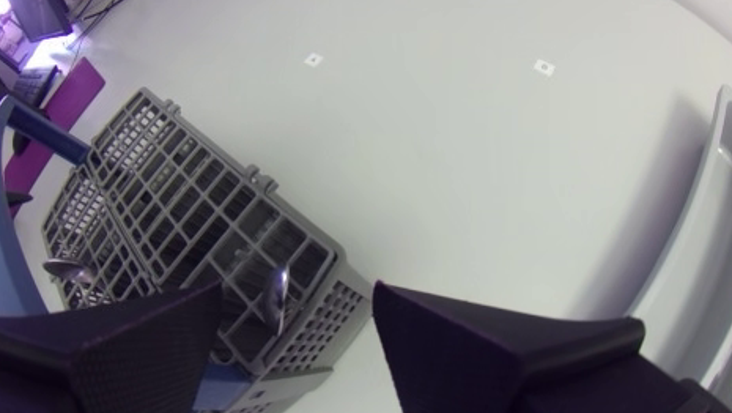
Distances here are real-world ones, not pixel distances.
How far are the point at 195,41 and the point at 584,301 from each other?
547 mm

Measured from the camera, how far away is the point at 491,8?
32.7cm

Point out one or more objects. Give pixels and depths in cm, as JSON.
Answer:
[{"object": "basket", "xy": [189, 234], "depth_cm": 16.0}]

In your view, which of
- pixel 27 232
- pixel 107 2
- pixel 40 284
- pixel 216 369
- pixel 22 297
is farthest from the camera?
pixel 107 2

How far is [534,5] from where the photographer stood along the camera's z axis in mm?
317

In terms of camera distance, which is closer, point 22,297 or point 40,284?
point 22,297

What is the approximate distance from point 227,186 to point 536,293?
206 mm

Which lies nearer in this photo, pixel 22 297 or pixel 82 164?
pixel 22 297

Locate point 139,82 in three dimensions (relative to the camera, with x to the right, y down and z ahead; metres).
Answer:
(-0.336, -0.190, 0.439)

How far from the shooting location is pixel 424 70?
0.315 metres

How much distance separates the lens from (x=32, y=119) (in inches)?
5.99

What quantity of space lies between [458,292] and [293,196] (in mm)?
154

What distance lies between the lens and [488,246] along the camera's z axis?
24.3 centimetres

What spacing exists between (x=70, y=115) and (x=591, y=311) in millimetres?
790

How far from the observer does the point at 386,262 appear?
0.256 meters

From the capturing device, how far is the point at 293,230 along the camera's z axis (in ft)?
0.481

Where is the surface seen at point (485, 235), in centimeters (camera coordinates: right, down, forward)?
(8.6, 2.1, 24.6)

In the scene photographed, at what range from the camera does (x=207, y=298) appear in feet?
0.317
